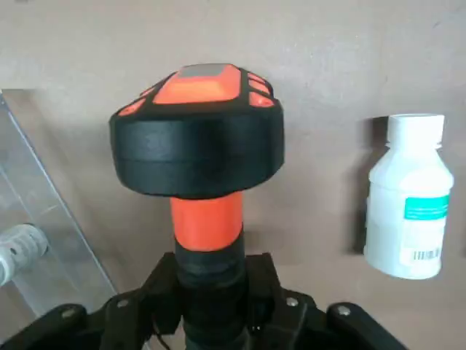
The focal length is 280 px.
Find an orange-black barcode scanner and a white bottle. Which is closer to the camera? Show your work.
Orange-black barcode scanner: pixel (198, 140), depth ≈ 7.5 cm
White bottle: pixel (411, 181), depth ≈ 16.3 cm
Compare the depths: 7.5 < 16.3
Closer to the camera: orange-black barcode scanner
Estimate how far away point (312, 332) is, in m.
0.10
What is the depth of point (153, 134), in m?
0.08
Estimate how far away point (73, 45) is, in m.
0.18
